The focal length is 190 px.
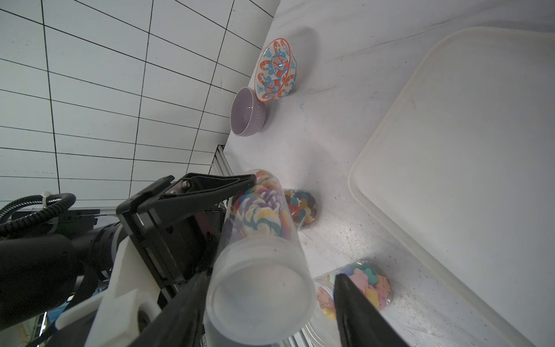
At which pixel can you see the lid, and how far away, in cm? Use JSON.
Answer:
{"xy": [258, 288], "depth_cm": 9.6}

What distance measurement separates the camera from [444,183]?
221 mm

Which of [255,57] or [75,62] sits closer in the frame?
[75,62]

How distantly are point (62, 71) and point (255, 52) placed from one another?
46.6 centimetres

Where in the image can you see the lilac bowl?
[248, 113]

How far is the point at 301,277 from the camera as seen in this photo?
0.093m

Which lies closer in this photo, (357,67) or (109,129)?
(357,67)

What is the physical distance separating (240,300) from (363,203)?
24.5cm

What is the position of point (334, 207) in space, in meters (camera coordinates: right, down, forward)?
(0.113, 0.055, 0.338)

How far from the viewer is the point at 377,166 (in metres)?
0.282

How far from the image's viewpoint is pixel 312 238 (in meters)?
0.369

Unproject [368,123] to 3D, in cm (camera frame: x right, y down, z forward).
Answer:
(15.2, -7.2, 29.9)

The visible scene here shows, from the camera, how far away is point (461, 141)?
0.696 feet

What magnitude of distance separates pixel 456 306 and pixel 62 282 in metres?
0.375

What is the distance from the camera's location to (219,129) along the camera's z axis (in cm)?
69.2

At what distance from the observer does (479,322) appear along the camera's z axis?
0.648 feet

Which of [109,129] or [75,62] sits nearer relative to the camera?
[75,62]

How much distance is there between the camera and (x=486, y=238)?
0.194 meters

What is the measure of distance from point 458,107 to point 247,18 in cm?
52.7
